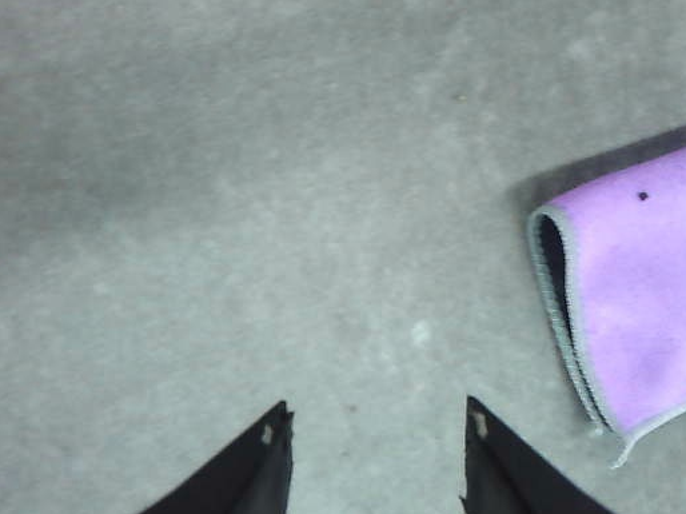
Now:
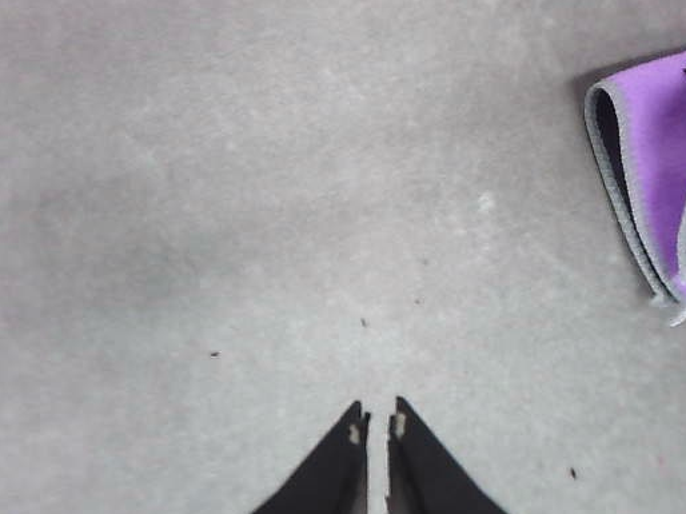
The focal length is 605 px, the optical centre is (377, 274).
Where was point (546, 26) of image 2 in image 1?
[486, 122]
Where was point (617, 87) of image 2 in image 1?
[564, 217]
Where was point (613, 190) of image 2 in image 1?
[553, 312]
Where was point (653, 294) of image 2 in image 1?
[590, 420]
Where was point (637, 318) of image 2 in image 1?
[572, 444]
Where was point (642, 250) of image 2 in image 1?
[582, 380]
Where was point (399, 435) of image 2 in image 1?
on the gripper
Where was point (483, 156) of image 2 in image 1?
[417, 281]
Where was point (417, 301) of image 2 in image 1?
[344, 453]
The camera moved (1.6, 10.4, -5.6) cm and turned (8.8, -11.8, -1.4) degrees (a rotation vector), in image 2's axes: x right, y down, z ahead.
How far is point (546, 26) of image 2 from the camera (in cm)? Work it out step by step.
Same point in image 1: (486, 122)
Lens distortion: small
Corrected for the turn = (486, 122) rotated by (-8.8, 11.8, 1.4) degrees = (620, 216)
Shift in y = 216 - 26 = 190 px
Pixels from centre = 216 - 274 = -58 px
Depth = (focal length * move down - pixels from centre * move ahead) / shift = (605 * 10.4 - (-58) * (-5.6)) / 190 = (6292 - 324.8) / 190 = 5967.2 / 190 = 31.4 cm
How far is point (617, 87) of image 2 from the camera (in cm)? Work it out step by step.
Same point in image 1: (564, 217)
Lens distortion: small
Corrected for the turn = (564, 217) rotated by (-8.8, 11.8, 1.4) degrees = (712, 316)
Shift in y = 316 - 87 = 229 px
Pixels from centre = 316 - 274 = 42 px
Depth = (focal length * move down - pixels from centre * move ahead) / shift = (605 * 10.4 - 42 * (-5.6)) / 229 = (6292 - (-235.2)) / 229 = 6527.2 / 229 = 28.5 cm
